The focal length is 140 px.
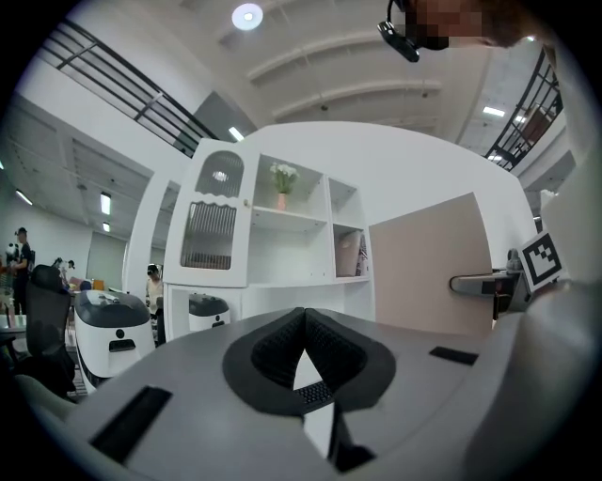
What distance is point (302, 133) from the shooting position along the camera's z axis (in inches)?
65.81

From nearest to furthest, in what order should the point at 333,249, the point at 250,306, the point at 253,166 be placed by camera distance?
the point at 253,166 → the point at 333,249 → the point at 250,306

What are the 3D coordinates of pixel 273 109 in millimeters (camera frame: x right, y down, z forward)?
(-897, -3999, 3442)

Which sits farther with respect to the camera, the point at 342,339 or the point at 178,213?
the point at 178,213

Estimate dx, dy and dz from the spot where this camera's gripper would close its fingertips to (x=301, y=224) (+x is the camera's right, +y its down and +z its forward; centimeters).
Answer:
(-1.3, -13.1, 64.7)

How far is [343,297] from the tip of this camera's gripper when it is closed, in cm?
99.7

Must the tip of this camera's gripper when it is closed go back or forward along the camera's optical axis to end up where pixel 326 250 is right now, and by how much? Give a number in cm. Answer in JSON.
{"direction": "forward", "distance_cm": 61.2}

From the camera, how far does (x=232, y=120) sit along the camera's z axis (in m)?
2.733

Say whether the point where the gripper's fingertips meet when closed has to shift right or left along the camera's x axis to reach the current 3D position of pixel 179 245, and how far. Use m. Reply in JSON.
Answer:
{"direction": "left", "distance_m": 0.436}

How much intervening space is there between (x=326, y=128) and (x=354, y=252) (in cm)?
170.7

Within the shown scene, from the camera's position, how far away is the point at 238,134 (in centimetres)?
316.2

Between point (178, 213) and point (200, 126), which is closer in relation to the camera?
point (178, 213)

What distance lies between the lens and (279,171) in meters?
0.677

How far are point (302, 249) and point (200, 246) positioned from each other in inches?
22.76

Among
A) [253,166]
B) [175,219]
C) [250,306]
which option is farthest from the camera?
[250,306]

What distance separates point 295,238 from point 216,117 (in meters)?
3.946

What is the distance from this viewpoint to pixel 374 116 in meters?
2.988

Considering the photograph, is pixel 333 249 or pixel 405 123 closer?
pixel 333 249

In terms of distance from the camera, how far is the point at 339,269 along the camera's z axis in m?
0.797

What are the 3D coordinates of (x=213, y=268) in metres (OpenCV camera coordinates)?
(-0.310, 0.105, 0.447)

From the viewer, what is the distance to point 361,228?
84.4 cm

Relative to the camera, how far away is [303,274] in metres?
0.855

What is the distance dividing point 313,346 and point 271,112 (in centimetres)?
541.8

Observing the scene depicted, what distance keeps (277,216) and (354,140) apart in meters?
1.384

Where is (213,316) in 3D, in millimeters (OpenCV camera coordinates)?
(-758, 662, 1002)

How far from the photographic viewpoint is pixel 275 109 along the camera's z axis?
3453 millimetres

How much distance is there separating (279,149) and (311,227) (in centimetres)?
145.9
